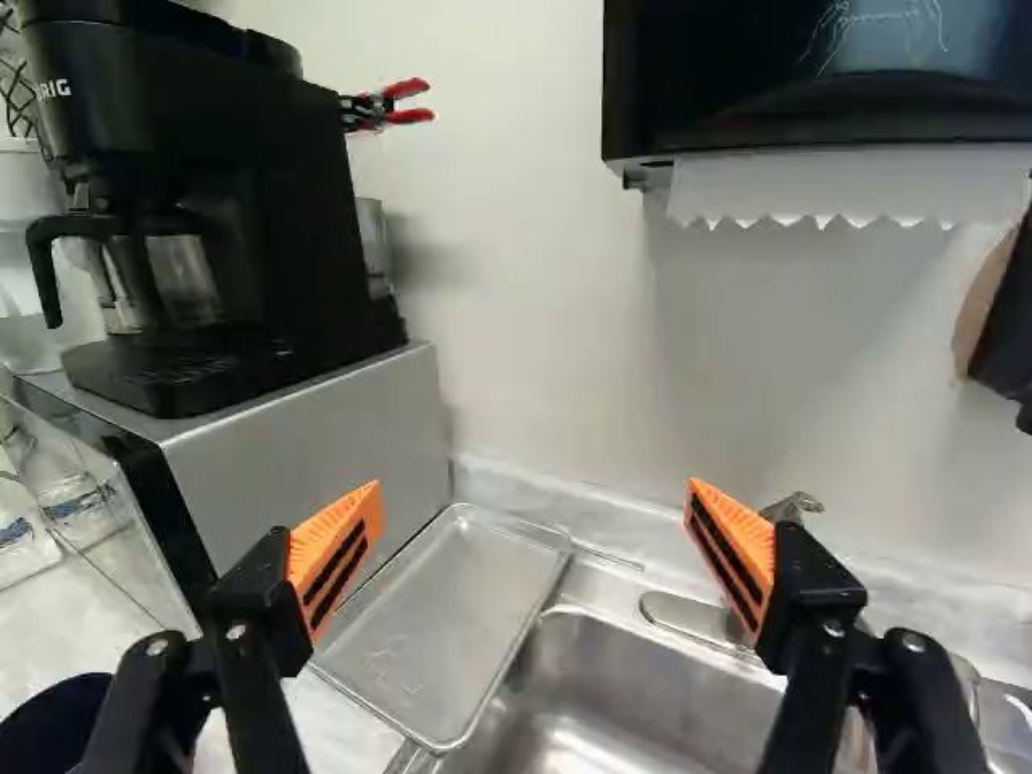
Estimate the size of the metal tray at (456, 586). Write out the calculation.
Physical span ≈ 31.9 cm
Endpoints: (376, 715), (501, 515)
Span in pixels = √((501 − 376)² + (715 − 515)²) = 236 px
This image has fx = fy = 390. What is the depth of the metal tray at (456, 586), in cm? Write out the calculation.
Distance from the camera = focal length × physical span ÷ span in pixels = 390 × 31.9 ÷ 236 = 52.7 cm
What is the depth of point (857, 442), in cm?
45.2
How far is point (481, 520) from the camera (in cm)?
68.5
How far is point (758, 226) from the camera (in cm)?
41.9
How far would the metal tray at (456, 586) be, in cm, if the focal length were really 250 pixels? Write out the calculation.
Distance from the camera = focal length × physical span ÷ span in pixels = 250 × 31.9 ÷ 236 = 33.8 cm
